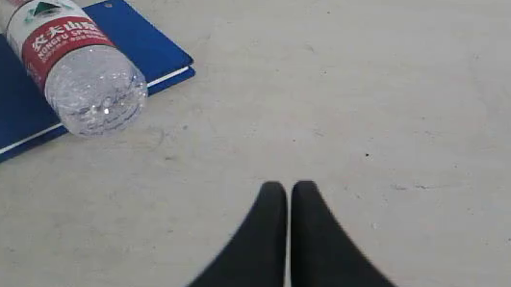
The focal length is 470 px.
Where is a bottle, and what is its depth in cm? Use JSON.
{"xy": [73, 56], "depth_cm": 32.1}
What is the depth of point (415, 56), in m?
0.472
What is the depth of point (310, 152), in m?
0.364
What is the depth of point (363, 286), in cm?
7.3
